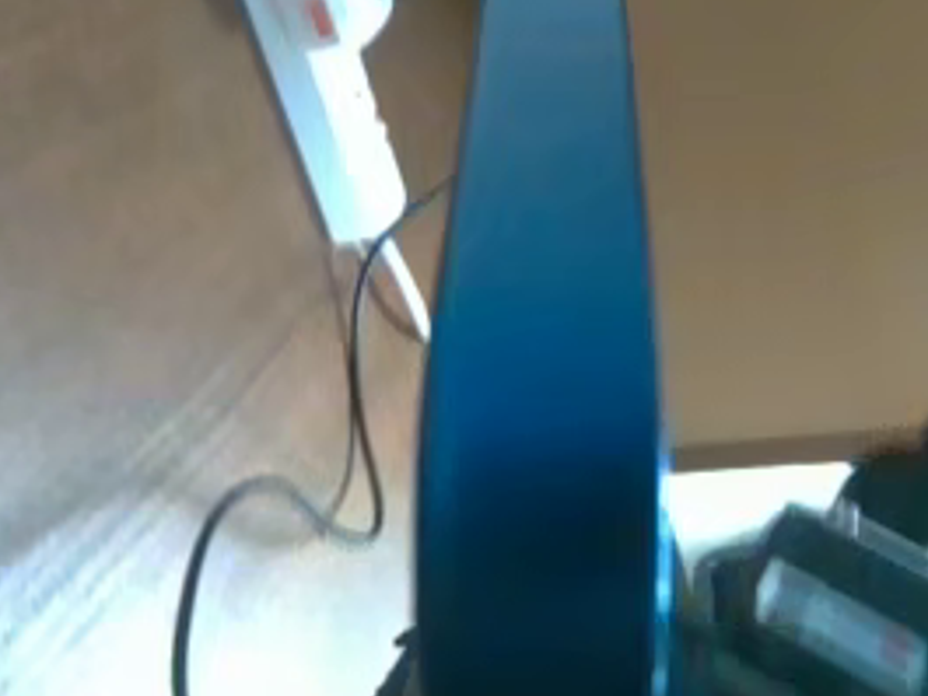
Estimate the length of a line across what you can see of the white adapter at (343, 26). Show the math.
Actual size ≈ 6.6 cm
Edge pixels: (264, 54), (390, 10)
Size in pixels = √((390 − 264)² + (54 − 10)²) = 133 px
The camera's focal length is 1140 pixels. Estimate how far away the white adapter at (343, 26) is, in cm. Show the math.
Distance from the camera = focal length × actual size / size in pixels = 1140 × 6.6 / 133 = 56.6 cm
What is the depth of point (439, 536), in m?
0.060
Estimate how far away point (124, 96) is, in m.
0.459
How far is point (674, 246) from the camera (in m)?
1.014
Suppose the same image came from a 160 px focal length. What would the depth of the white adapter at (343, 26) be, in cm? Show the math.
Distance from the camera = focal length × actual size / size in pixels = 160 × 6.6 / 133 = 7.9 cm
